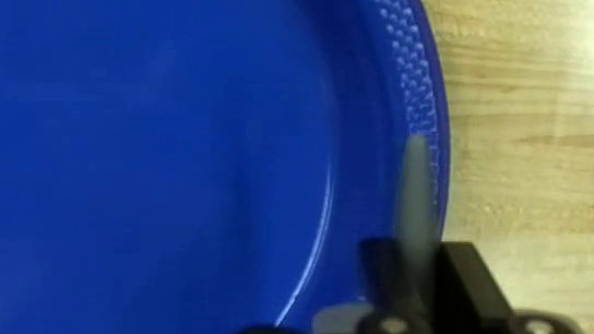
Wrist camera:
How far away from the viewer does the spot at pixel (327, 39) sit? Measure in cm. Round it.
22
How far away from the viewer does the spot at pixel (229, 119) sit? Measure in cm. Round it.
23
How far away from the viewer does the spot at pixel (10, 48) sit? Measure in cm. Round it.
22
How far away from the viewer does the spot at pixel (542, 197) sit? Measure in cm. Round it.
24
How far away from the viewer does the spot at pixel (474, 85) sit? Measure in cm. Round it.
23
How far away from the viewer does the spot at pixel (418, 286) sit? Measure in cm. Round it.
16
